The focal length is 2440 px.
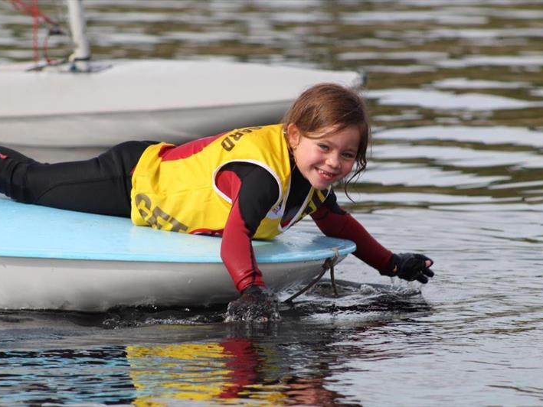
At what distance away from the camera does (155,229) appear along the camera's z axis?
1011 cm

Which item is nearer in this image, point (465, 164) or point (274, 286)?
point (274, 286)

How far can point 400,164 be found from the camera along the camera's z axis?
16.7 m

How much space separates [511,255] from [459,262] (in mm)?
320

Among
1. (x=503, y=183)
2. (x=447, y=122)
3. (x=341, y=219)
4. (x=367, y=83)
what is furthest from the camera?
(x=367, y=83)

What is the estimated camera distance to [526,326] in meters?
9.65

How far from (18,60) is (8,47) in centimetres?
248

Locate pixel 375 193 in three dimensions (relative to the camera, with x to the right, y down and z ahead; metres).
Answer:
(0.64, -0.06, 15.05)

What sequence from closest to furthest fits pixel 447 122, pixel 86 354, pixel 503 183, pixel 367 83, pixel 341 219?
pixel 86 354, pixel 341 219, pixel 503 183, pixel 447 122, pixel 367 83

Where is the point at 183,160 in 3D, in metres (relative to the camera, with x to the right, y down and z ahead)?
(-0.36, -0.18, 10.04)

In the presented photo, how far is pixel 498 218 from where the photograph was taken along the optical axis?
13.6m

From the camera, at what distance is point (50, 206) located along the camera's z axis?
34.9 ft

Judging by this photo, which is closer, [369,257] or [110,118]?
[369,257]

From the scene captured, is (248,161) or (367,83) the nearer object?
(248,161)

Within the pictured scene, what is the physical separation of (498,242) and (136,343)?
12.5 feet

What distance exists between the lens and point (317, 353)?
8899mm

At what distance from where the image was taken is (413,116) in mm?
19975

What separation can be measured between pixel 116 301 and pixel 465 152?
303 inches

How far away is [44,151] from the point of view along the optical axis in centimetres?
1660

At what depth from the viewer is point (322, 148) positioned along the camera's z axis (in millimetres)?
9204

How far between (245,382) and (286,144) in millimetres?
1634

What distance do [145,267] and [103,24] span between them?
2355 cm

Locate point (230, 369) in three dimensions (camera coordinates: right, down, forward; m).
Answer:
(-0.14, 0.58, 8.44)
